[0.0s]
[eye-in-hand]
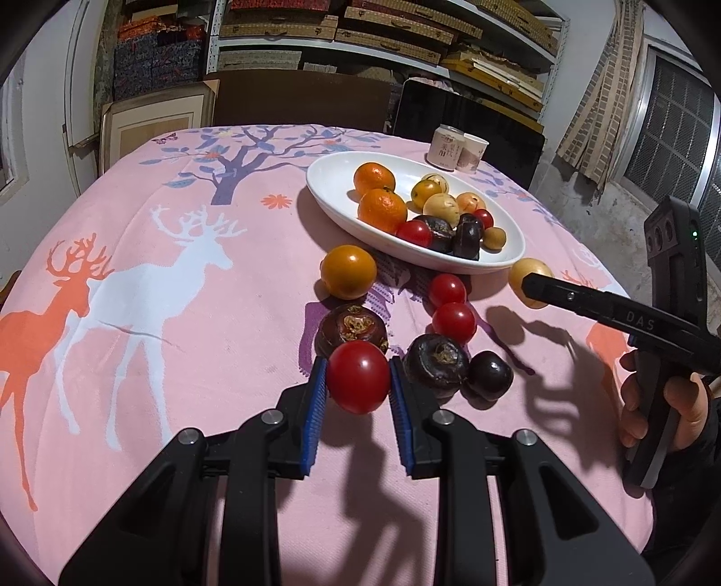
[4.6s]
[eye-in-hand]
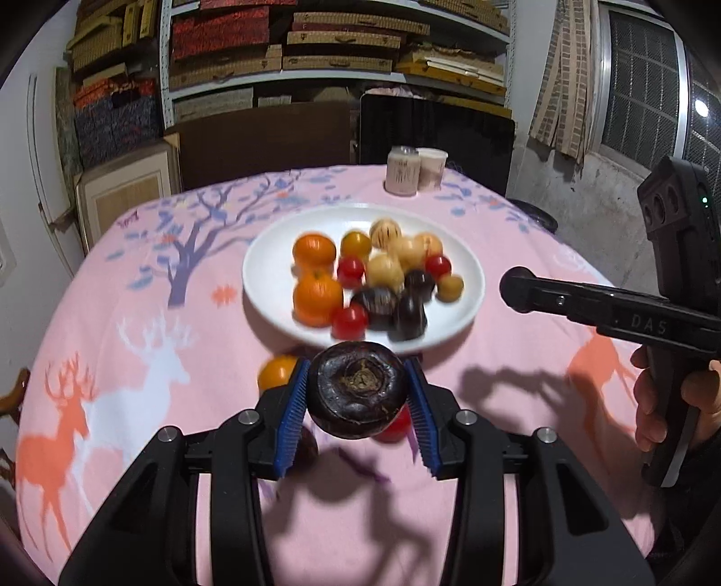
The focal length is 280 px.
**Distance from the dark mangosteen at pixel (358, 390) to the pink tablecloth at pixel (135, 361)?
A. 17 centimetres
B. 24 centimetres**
B

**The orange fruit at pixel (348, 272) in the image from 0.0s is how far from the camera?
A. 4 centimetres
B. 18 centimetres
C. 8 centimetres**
B

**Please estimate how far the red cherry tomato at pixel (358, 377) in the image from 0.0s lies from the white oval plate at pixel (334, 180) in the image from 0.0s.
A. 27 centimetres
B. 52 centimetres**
A

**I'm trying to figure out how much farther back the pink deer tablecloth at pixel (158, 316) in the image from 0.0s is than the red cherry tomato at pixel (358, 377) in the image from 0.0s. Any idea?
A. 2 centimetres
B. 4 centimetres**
B

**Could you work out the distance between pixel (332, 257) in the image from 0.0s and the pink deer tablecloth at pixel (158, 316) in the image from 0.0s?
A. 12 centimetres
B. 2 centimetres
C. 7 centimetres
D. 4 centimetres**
A

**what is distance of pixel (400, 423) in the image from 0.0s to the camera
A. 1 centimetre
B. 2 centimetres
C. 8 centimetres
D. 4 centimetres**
C

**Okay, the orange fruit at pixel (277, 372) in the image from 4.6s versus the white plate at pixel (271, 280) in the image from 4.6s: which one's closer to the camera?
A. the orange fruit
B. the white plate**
A

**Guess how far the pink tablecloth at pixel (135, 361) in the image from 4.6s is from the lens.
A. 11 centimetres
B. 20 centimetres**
B

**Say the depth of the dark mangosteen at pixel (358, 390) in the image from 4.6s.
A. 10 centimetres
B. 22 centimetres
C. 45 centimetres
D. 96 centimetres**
A

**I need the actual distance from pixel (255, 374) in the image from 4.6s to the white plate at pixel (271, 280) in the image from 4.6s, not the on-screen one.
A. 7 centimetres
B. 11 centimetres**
B

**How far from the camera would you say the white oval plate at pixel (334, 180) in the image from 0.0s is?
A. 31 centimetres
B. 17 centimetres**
A

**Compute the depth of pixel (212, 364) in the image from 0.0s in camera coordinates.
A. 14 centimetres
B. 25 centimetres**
A

